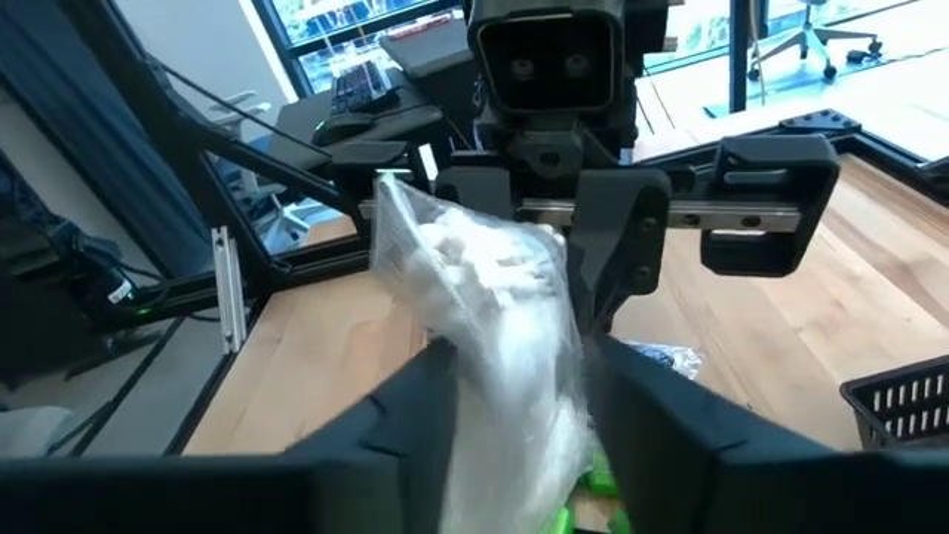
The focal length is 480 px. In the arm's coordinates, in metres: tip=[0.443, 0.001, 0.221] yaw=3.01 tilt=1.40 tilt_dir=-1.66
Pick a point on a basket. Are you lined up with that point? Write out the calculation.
Basket: pixel (897, 399)
Spot straight below the gripper: (530, 348)
Offset right in the image ≈ 0.175 m
Offset up in the image ≈ 0.106 m (as if seen from straight overhead; perspective puts the point's pixel below the landing spot)
Image right, in the arm's axes = (cos(yaw), sin(yaw)) = (cos(3.01), sin(3.01)) = (-0.991, 0.131)
Image up, in the arm's axes = (-sin(yaw), cos(yaw)) = (-0.131, -0.991)
Move = offset right · image right + offset up · image up = 0.175 · (-0.991, 0.131) + 0.106 · (-0.131, -0.991) = (-0.187, -0.082) m
New position = tip + move = (0.443, 0.001) + (-0.187, -0.082) = (0.256, -0.081) m
Distance to move = √((-0.187)² + (-0.082)²) = 0.204 m
Lined up (within 0.02 m)? 0.204 ≥ 0.02, so no
